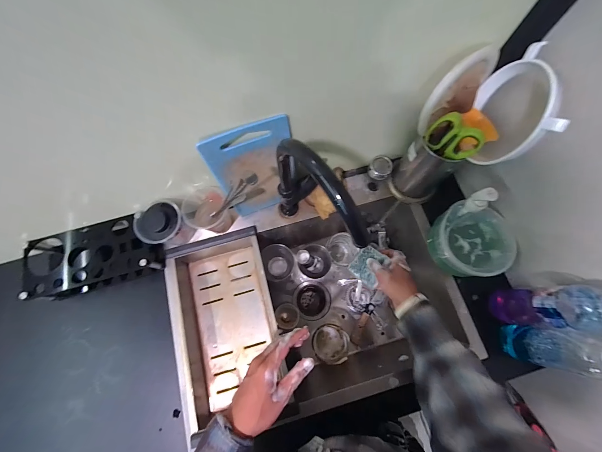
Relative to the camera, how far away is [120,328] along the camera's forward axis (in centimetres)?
59.6

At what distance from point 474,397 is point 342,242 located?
0.47 m

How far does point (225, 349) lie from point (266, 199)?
34.6cm

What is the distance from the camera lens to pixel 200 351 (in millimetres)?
572

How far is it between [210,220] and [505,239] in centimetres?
60.8

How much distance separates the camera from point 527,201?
18.95 inches

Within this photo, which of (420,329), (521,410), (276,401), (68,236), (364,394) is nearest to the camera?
(276,401)

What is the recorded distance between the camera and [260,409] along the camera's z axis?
0.35m

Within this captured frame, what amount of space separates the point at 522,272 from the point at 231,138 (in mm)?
610

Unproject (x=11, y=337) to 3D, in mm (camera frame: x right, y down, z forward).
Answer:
(-638, 245, 565)

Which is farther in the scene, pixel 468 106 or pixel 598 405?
pixel 598 405

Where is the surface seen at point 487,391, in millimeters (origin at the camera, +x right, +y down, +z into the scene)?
(247, 218, 339)

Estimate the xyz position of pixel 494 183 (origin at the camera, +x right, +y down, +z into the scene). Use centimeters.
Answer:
(38.9, -8.6, 51.5)

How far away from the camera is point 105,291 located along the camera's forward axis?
574mm

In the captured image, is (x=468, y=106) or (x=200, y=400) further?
(x=200, y=400)

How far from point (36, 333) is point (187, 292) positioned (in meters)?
0.32

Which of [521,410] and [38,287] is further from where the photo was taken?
[521,410]

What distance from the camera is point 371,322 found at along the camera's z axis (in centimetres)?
72.1

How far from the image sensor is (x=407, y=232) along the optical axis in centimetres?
72.6

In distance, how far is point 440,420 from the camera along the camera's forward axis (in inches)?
14.49

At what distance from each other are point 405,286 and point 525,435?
231 millimetres

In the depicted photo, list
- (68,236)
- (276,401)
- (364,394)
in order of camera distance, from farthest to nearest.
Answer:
(68,236) > (364,394) > (276,401)

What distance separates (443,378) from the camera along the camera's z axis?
37.5 cm
